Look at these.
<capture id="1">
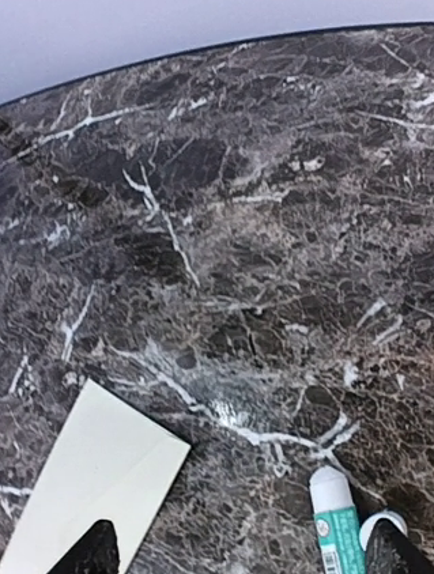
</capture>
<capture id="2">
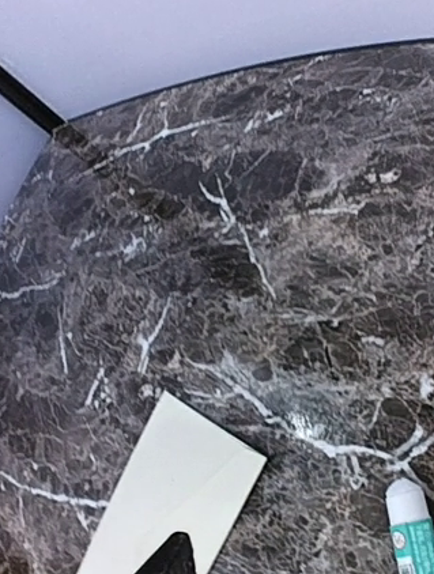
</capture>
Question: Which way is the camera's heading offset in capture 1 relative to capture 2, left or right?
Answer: Right.

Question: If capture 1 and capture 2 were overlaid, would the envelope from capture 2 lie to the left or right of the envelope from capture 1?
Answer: Right.

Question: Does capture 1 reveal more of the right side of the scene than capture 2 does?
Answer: Yes.

